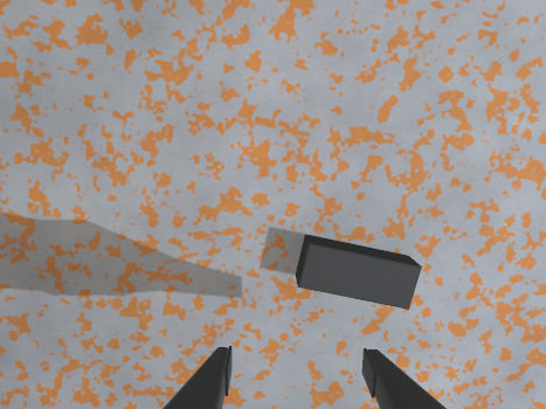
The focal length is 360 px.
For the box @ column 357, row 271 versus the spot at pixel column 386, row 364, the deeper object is the box @ column 357, row 271.
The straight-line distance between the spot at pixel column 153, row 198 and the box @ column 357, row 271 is 12.3 cm.
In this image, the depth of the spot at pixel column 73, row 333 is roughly 22.6 cm.
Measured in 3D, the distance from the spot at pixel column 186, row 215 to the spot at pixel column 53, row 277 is 9.1 cm.
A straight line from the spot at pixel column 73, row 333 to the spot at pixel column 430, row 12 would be 27.9 cm long.
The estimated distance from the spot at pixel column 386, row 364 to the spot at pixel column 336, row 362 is 8.7 cm.
